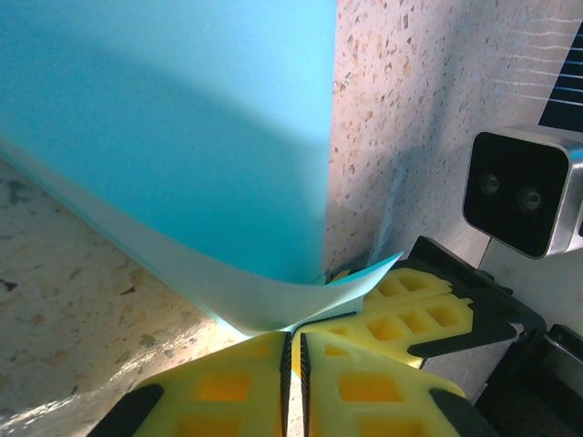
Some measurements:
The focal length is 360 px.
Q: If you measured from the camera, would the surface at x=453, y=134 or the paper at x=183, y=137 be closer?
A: The paper at x=183, y=137
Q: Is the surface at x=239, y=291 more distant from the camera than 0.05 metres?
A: Yes
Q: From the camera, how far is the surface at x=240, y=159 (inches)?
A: 3.3 inches
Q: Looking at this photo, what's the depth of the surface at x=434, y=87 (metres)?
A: 0.159 metres
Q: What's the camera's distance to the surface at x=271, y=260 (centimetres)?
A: 10.7 centimetres
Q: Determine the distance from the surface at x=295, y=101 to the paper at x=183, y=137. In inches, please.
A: 1.3 inches
